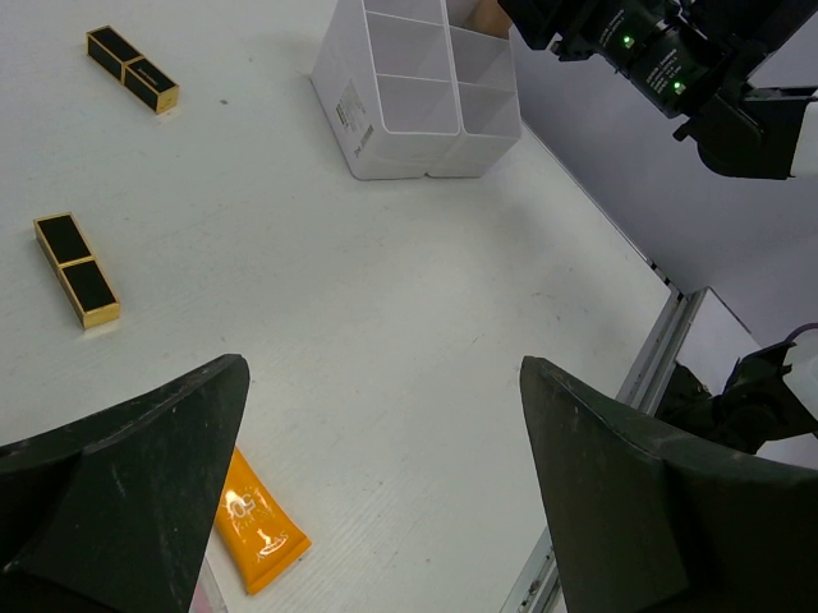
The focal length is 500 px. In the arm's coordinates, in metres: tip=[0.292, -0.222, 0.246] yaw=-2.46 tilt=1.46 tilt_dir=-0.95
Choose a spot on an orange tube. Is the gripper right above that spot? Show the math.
Orange tube: pixel (254, 524)
Going straight down, the gripper lands at: (232, 499)
Error right in the picture ≈ 0.016 m
Error up in the picture ≈ -0.013 m
Picture right, in the arm's axes = (cos(yaw), sin(yaw)) = (cos(-2.46), sin(-2.46)) = (-0.777, -0.630)
Picture up, in the arm's axes = (-sin(yaw), cos(yaw)) = (0.630, -0.777)
Move = error right * picture right + error up * picture up = 0.016 * (-0.777, -0.630) + (-0.013) * (0.630, -0.777) = (-0.021, 0.000) m
Target = tip + move = (0.292, -0.222) + (-0.021, 0.000) = (0.271, -0.222) m
Length of the move = sqrt((-0.021)^2 + 0.000^2) = 0.021 m
Lined up (within 0.02 m)? 0.021 >= 0.02, so no
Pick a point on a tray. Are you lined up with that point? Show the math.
Tray: pixel (414, 83)
Going straight down, the gripper lands at: (232, 499)
Error right in the picture ≈ 0.084 m
Error up in the picture ≈ 0.368 m
Picture right, in the arm's axes = (cos(yaw), sin(yaw)) = (cos(-2.46), sin(-2.46)) = (-0.777, -0.630)
Picture up, in the arm's axes = (-sin(yaw), cos(yaw)) = (0.630, -0.777)
Move = error right * picture right + error up * picture up = 0.084 * (-0.777, -0.630) + 0.368 * (0.630, -0.777) = (0.167, -0.339) m
Target = tip + move = (0.292, -0.222) + (0.167, -0.339) = (0.459, -0.561) m
Length of the move = sqrt(0.167^2 + (-0.339)^2) = 0.378 m
Lined up (within 0.02 m)? 0.378 >= 0.02, so no
